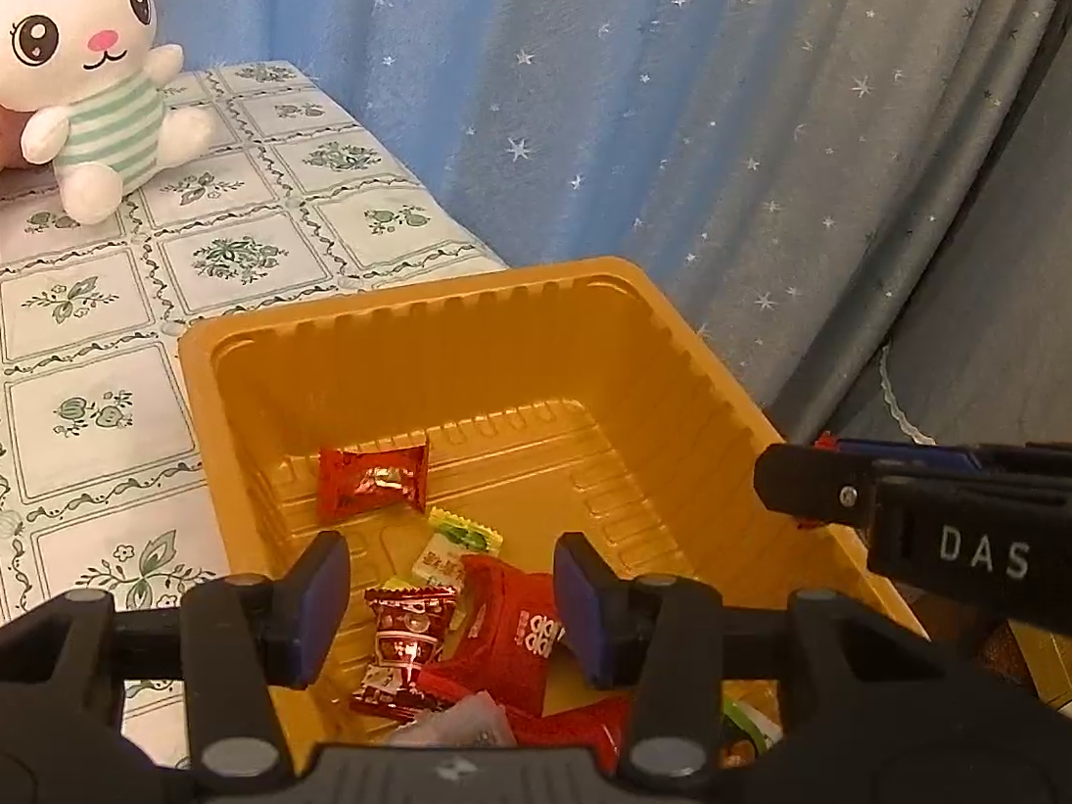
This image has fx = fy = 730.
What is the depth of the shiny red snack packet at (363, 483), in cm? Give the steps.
True span: about 4.4 cm
Endpoints: (318, 485), (425, 482)
Apparent span = sqrt((425 - 318)^2 + (485 - 482)^2) = 107 px
Depth = focal length * true span / apparent span = 730 * 4.4 / 107 = 30.0 cm
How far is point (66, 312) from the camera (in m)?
0.35
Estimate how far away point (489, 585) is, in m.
0.26
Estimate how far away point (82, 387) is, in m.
0.32
